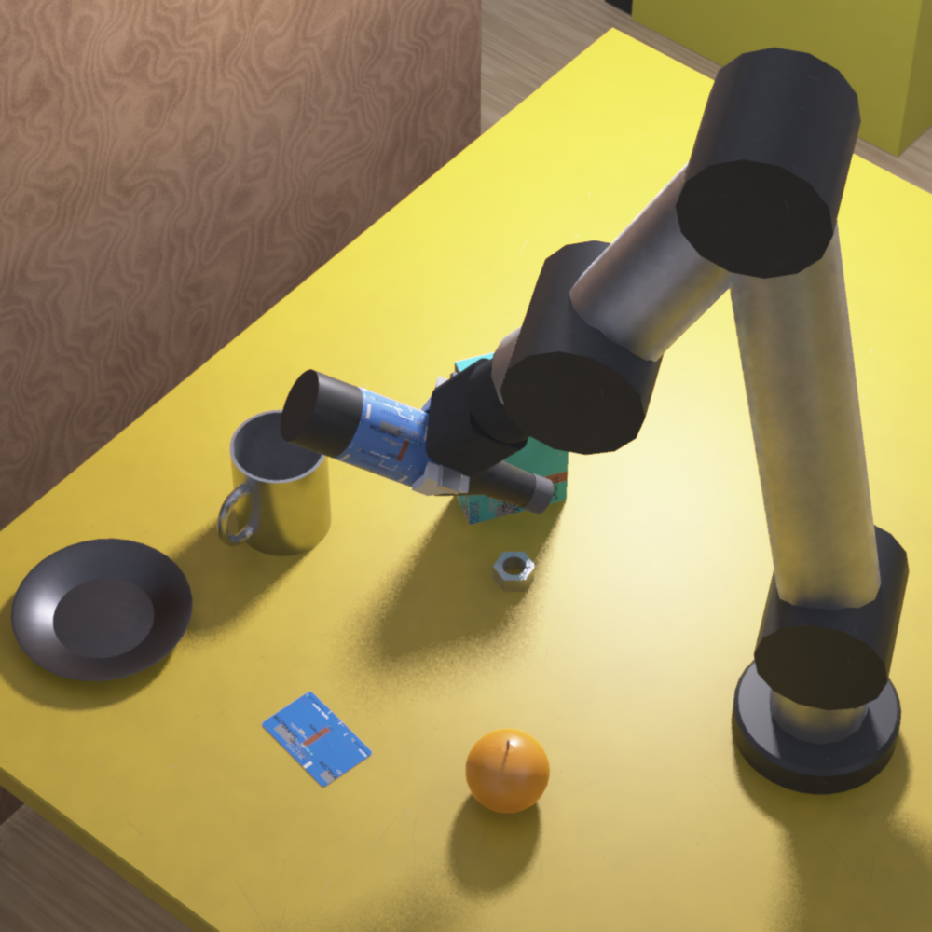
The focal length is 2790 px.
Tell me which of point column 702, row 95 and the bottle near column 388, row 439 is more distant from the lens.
Point column 702, row 95.

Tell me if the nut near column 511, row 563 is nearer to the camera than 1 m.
No.

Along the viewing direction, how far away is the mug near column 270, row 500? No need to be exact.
Around 2.4 m.

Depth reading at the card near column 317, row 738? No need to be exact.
Around 2.4 m.

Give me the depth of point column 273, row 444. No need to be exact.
Around 2.5 m.

